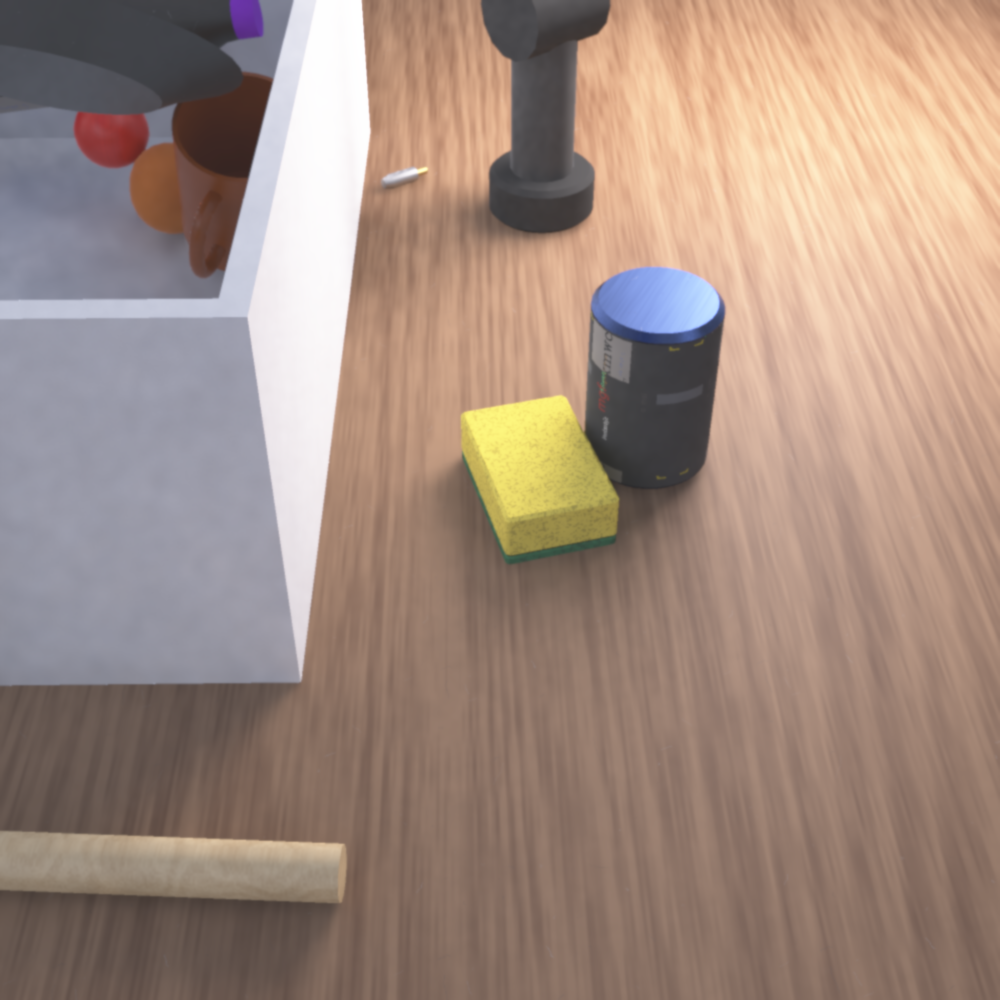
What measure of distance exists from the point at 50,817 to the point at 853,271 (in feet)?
2.145

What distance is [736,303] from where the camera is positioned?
3.122ft

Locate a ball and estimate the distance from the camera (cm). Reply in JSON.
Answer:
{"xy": [111, 138], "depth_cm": 97.0}

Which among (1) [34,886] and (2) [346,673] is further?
(2) [346,673]

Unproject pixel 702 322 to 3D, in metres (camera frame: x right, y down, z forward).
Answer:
(0.109, -0.095, 0.740)

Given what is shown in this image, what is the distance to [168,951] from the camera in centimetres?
58.3

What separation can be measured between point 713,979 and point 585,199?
612 mm

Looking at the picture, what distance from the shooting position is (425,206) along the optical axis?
41.40 inches

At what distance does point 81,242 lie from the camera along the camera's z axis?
1.007 meters

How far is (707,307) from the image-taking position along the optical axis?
75.1 cm

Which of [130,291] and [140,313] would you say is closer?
[140,313]

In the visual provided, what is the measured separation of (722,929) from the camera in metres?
0.590

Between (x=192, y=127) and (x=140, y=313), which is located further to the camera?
(x=192, y=127)

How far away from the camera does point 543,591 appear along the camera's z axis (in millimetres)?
743

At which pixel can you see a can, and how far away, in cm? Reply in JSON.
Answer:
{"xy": [652, 375], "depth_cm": 74.6}

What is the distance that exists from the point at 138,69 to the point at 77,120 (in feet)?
0.802

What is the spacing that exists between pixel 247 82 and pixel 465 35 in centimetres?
44.0

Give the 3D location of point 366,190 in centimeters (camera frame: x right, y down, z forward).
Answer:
(-10.4, -24.0, 107.0)

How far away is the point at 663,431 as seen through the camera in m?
0.772
